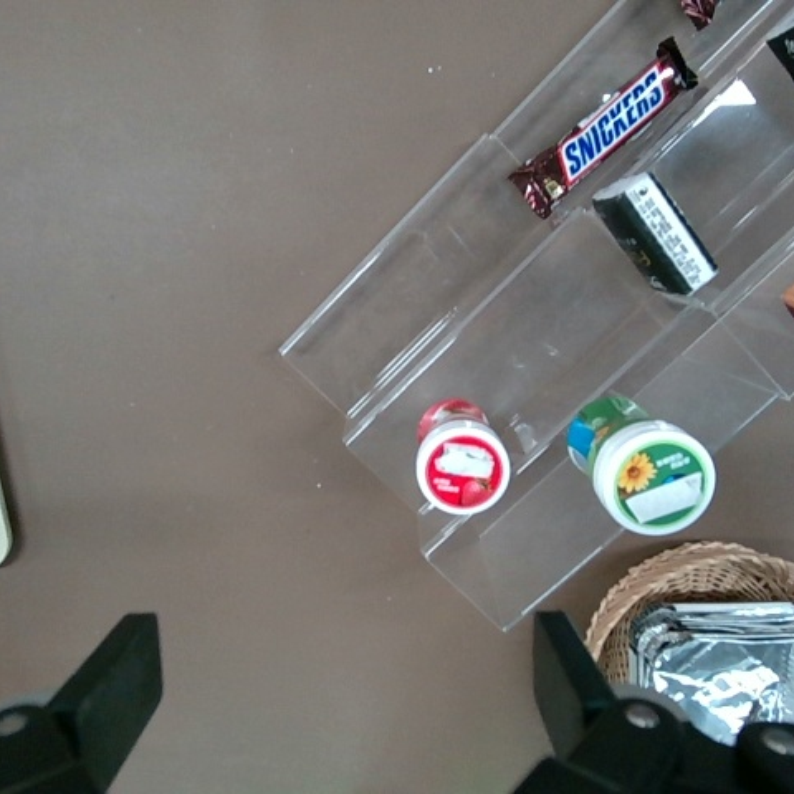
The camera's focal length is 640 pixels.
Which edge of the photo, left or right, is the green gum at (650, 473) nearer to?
right

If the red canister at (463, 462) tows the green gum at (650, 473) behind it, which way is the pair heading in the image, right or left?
left

